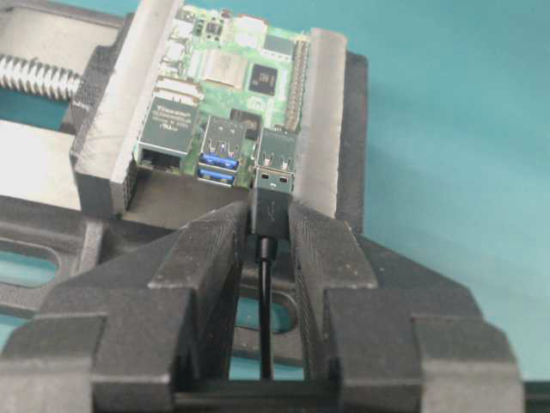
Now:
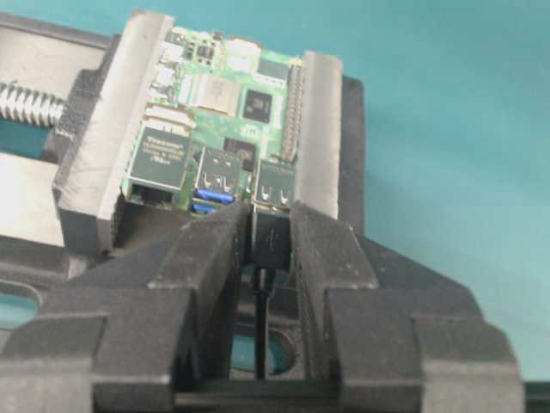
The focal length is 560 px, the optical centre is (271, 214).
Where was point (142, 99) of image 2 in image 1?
[153, 72]
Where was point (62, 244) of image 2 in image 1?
[78, 208]
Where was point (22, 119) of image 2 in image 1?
[42, 92]
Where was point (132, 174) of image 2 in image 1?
[142, 139]
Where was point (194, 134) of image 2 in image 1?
[202, 105]
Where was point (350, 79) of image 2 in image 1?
[354, 55]
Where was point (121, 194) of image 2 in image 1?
[133, 159]
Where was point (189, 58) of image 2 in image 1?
[198, 34]
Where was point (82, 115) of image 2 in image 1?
[97, 88]
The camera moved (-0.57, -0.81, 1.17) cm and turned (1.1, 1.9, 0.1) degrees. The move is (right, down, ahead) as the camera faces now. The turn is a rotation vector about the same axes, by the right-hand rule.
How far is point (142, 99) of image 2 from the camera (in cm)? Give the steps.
Match in image 1: (153, 72)
Lens distortion: small
Without the rotation = (153, 72) rotated by (-1.1, -1.9, -0.1) degrees = (134, 83)
Shift in y = 83 - 99 = -16 px
Pixels from centre = 83 - 214 = -131 px
Depth = (focal length * move down - pixels from centre * move ahead) / shift = (560 * (-0.81) - (-131) * 1.17) / (-16) = (-453.6 - (-153.27)) / (-16) = -300.33 / (-16) = 18.8 cm
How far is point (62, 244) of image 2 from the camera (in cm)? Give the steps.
Match in image 1: (78, 208)
Lens distortion: small
Without the rotation = (78, 208) rotated by (-1.1, -1.9, -0.1) degrees = (57, 219)
Shift in y = 219 - 244 = -25 px
Pixels from centre = 219 - 214 = 5 px
Depth = (focal length * move down - pixels from centre * move ahead) / shift = (560 * (-0.81) - 5 * 1.17) / (-25) = (-453.6 - 5.85) / (-25) = -459.45 / (-25) = 18.4 cm
